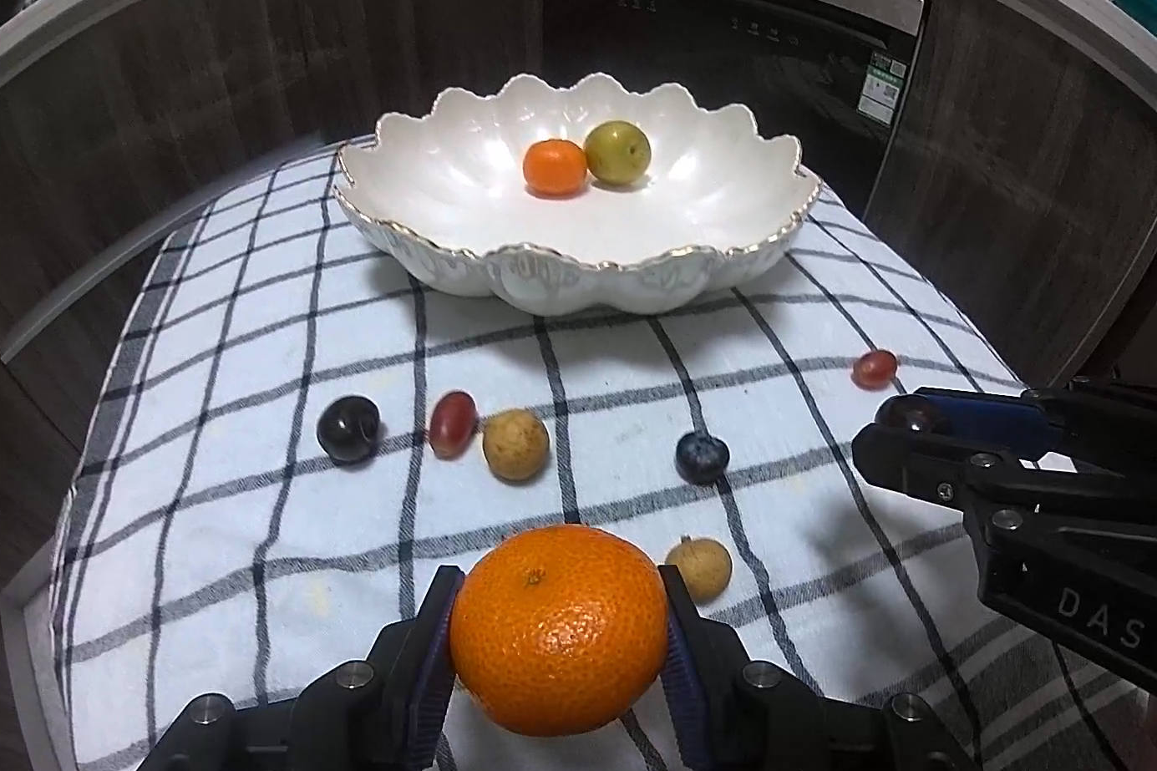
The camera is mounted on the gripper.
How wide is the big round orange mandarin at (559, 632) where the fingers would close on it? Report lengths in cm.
Approximately 4.1 cm
